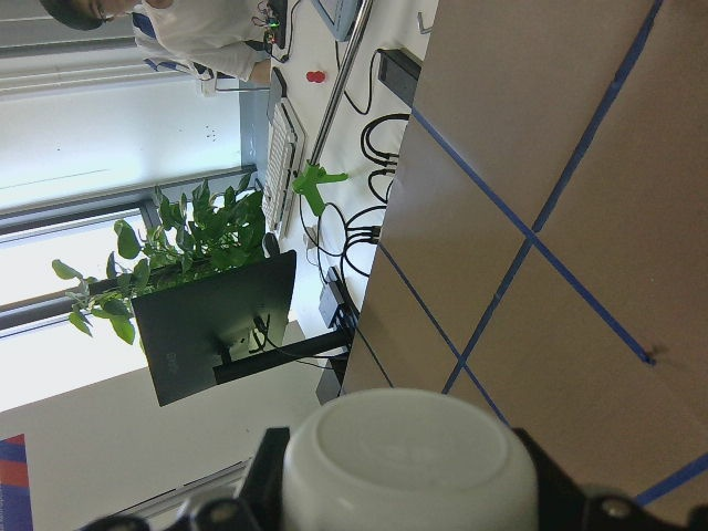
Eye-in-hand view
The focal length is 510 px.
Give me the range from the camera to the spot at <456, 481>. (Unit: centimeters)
10.3cm.

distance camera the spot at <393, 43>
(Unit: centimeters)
77.2cm.

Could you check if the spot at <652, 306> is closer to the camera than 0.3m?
Nope.

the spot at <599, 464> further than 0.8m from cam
Nope.

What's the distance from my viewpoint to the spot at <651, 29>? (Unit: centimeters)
36.3cm.

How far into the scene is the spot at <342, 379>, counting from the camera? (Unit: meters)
1.190m.

